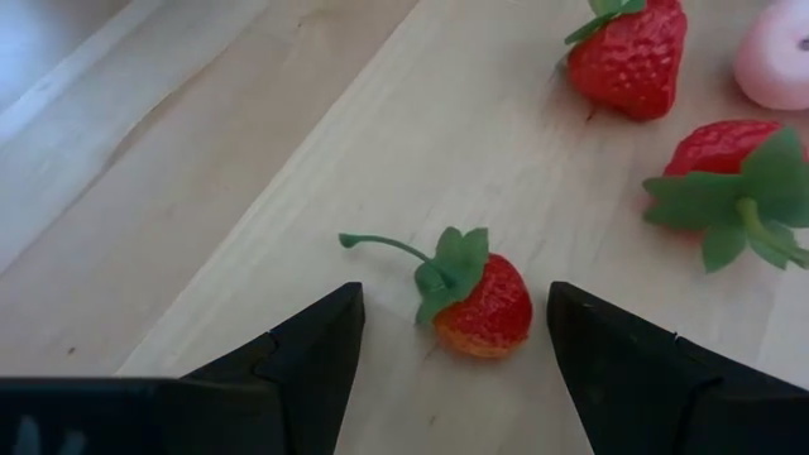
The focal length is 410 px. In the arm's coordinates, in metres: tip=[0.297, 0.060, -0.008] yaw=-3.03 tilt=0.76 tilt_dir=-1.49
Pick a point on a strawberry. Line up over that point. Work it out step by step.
Strawberry: at (475, 298)
Spot straight below the gripper: (445, 303)
Gap right in the image: about 0.006 m
Gap up in the image: about -0.002 m
Image right, in the arm's axes = (cos(yaw), sin(yaw)) = (cos(-3.03), sin(-3.03)) = (-0.994, -0.111)
Image up, in the arm's axes = (-sin(yaw), cos(yaw)) = (0.111, -0.994)
Move = gap right * image right + gap up * image up = 0.006 * (-0.994, -0.111) + (-0.002) * (0.111, -0.994) = (-0.006, 0.001) m
New position = tip + move = (0.297, 0.060) + (-0.006, 0.001) = (0.291, 0.061) m
Length of the move = sqrt((-0.006)^2 + 0.001^2) = 0.006 m
Lined up to begin with (within 0.02 m)? 0.006 < 0.02, so yes
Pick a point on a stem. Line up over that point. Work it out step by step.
Stem: at (760, 233)
Spot straight below the gripper: (445, 303)
Gap right in the image: about 0.074 m
Gap up in the image: about 0.012 m
Image right, in the arm's axes = (cos(yaw), sin(yaw)) = (cos(-3.03), sin(-3.03)) = (-0.994, -0.111)
Image up, in the arm's axes = (-sin(yaw), cos(yaw)) = (0.111, -0.994)
Move = gap right * image right + gap up * image up = 0.074 * (-0.994, -0.111) + 0.012 * (0.111, -0.994) = (-0.072, -0.020) m
New position = tip + move = (0.297, 0.060) + (-0.072, -0.020) = (0.225, 0.040) m
Length of the move = sqrt((-0.072)^2 + (-0.020)^2) = 0.075 m
Lined up to begin with (within 0.02 m)? 0.075 >= 0.02, so no
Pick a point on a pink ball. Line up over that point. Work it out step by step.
Pink ball: at (774, 51)
Spot straight below the gripper: (445, 303)
Gap right in the image: about 0.095 m
Gap up in the image: about 0.069 m
Image right, in the arm's axes = (cos(yaw), sin(yaw)) = (cos(-3.03), sin(-3.03)) = (-0.994, -0.111)
Image up, in the arm's axes = (-sin(yaw), cos(yaw)) = (0.111, -0.994)
Move = gap right * image right + gap up * image up = 0.095 * (-0.994, -0.111) + 0.069 * (0.111, -0.994) = (-0.087, -0.079) m
New position = tip + move = (0.297, 0.060) + (-0.087, -0.079) = (0.210, -0.019) m
Length of the move = sqrt((-0.087)^2 + (-0.079)^2) = 0.118 m
Lined up to begin with (within 0.02 m)? 0.118 >= 0.02, so no
